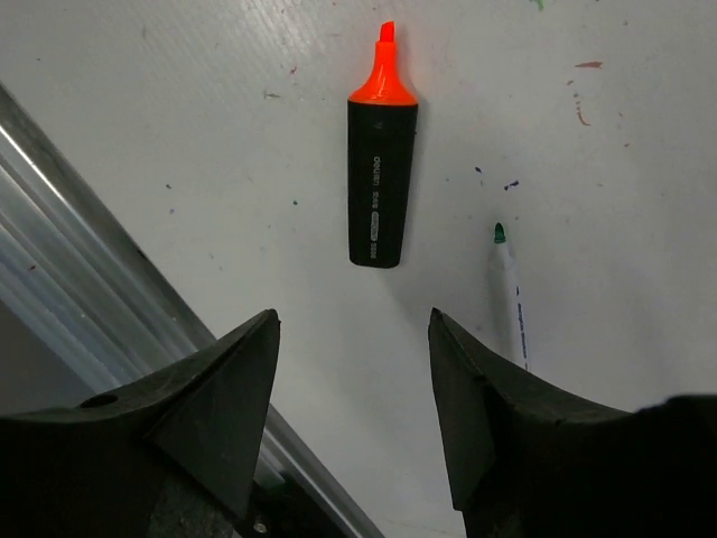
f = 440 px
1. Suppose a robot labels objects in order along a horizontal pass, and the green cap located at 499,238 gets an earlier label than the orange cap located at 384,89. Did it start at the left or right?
right
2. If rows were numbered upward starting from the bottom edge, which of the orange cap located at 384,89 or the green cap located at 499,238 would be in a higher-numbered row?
the orange cap
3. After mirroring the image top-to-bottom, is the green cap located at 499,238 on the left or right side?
right
